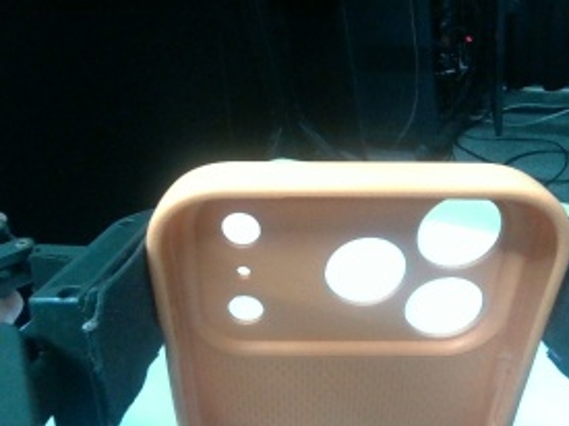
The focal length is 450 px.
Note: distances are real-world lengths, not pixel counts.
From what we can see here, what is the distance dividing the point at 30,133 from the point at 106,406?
1118 millimetres

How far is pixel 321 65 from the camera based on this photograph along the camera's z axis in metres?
1.50

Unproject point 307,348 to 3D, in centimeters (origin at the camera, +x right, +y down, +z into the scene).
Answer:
(0.5, 2.8, 9.2)

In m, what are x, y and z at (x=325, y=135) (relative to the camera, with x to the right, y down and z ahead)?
(0.157, -0.290, 1.677)

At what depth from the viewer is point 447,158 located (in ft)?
5.80

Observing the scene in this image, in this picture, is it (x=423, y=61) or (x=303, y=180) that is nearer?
(x=303, y=180)

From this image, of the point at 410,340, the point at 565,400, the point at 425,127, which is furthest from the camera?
the point at 425,127

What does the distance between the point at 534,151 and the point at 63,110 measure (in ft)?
5.17

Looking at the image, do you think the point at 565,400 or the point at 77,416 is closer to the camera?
the point at 77,416

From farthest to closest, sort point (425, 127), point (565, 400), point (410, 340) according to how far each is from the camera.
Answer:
point (425, 127), point (565, 400), point (410, 340)

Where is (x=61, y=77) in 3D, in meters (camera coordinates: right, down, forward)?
(-0.515, -0.314, 1.051)

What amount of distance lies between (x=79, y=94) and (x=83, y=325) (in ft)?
3.83

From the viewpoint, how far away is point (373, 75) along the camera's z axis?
150.1 centimetres

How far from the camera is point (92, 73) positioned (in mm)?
1105

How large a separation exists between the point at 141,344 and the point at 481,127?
206.1cm

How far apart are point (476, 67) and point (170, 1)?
49.81 inches

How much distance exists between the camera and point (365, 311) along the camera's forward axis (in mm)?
89

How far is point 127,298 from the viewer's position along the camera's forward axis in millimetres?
75

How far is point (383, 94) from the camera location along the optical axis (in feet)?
5.04

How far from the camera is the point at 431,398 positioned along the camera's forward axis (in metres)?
0.10

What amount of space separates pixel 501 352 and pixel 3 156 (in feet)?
3.70

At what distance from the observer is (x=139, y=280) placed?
0.08 meters

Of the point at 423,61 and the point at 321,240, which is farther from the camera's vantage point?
the point at 423,61
